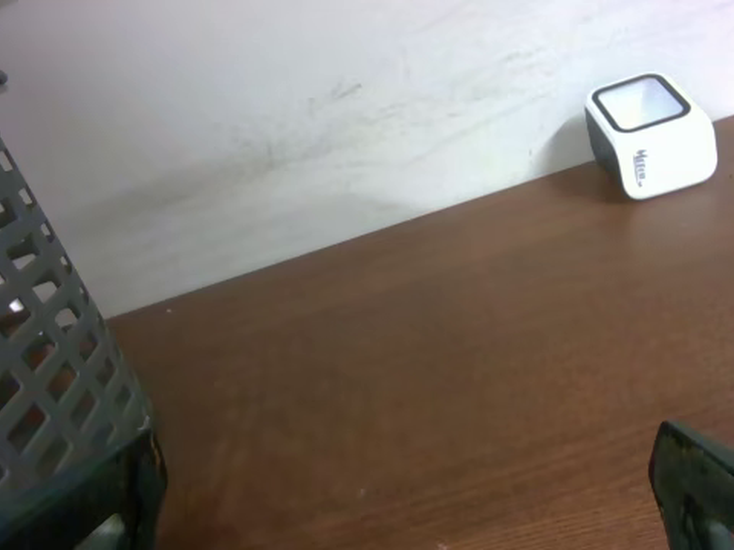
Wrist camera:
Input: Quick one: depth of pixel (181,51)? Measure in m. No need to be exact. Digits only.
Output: 0.55
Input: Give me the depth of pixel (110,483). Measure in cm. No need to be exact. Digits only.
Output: 8
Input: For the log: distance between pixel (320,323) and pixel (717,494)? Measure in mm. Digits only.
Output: 439
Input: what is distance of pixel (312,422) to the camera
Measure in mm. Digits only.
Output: 376
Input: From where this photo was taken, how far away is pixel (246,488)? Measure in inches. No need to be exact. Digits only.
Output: 14
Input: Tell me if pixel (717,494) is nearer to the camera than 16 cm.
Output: Yep.
